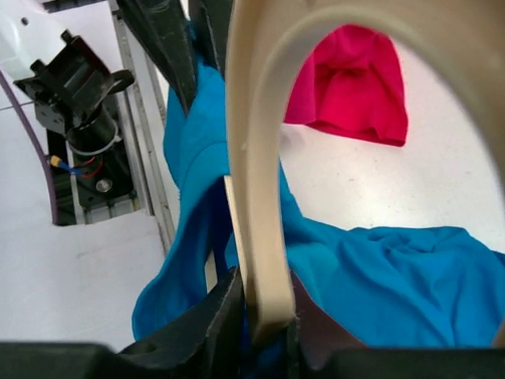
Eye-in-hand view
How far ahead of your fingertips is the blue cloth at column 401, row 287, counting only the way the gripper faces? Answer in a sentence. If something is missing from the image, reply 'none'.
In the gripper's forward direction, the gap from the tips to the blue cloth at column 401, row 287 measures 13.2 cm.

